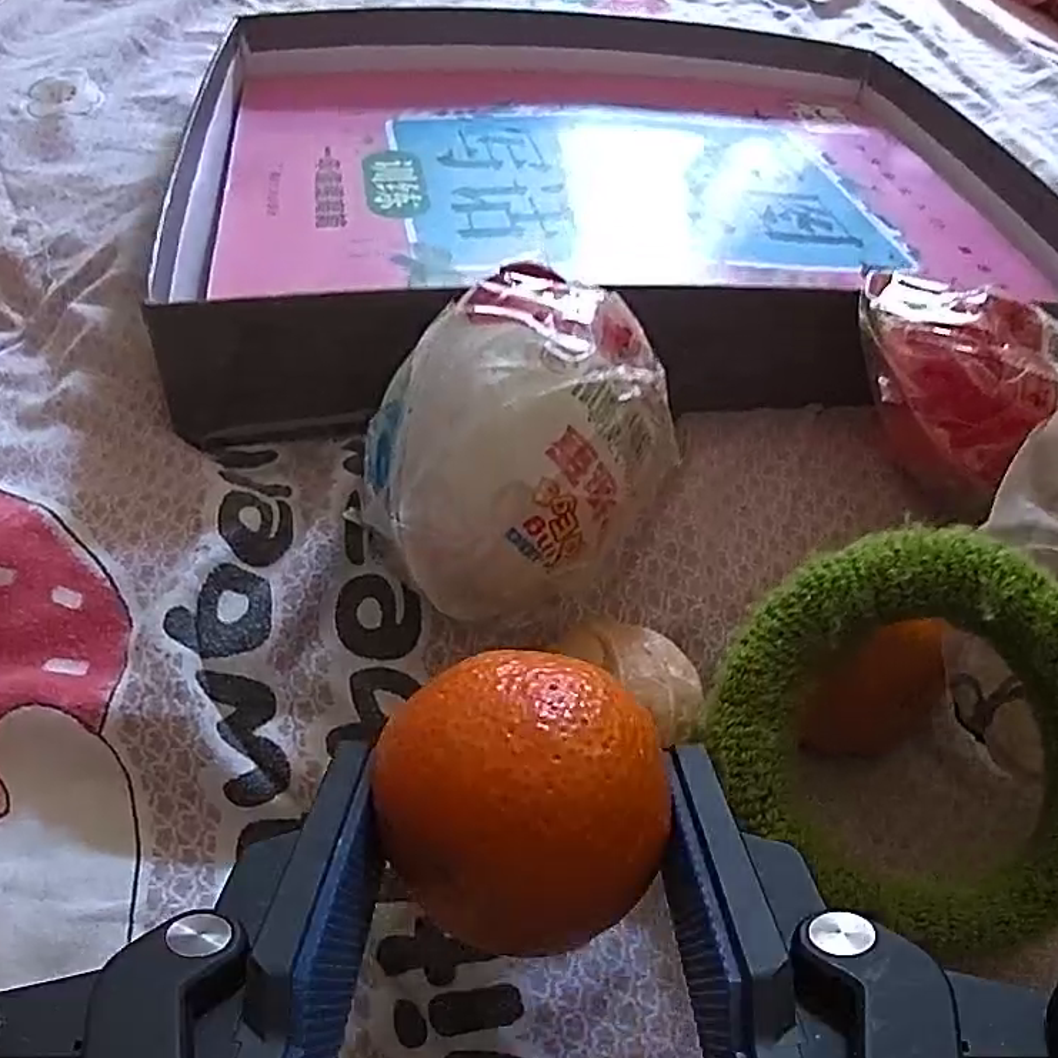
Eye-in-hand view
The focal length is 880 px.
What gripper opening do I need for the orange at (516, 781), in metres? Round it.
0.04m
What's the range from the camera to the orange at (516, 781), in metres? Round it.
0.10m
